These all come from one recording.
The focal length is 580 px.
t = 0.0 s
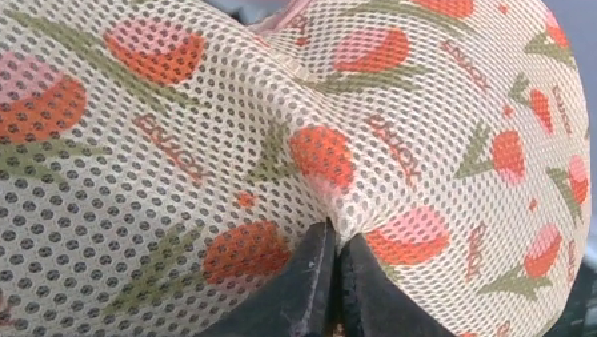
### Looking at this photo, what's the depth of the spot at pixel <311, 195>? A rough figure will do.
146 millimeters

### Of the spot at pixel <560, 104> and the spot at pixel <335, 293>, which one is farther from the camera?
the spot at pixel <560, 104>

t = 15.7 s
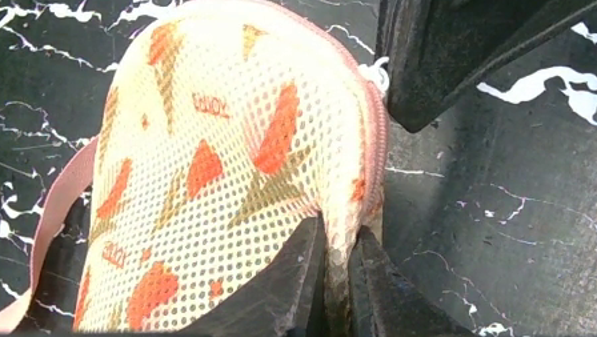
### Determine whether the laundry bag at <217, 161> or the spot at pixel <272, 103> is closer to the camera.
the spot at pixel <272, 103>

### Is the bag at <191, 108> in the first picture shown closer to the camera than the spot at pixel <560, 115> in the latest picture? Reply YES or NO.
YES

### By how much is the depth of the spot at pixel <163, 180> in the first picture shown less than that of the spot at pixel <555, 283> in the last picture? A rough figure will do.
111 millimeters

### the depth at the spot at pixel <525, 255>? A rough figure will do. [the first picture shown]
198 millimeters

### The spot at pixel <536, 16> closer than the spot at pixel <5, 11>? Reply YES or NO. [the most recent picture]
YES

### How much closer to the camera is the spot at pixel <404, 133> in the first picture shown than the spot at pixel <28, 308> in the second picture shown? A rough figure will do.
148 millimeters

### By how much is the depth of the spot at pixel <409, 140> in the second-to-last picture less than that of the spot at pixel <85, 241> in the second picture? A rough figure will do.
151 millimeters

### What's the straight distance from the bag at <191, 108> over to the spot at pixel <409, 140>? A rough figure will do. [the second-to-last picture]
60 millimeters

